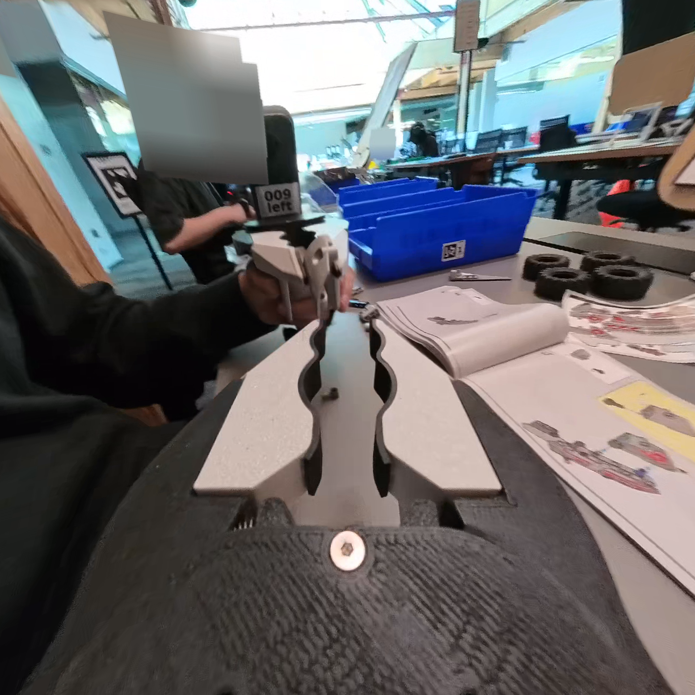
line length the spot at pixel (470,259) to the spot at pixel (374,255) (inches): 7.0
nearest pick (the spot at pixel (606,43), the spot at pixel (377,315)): spot at pixel (377,315)
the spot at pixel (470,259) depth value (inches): 19.9
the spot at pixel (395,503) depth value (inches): 7.0
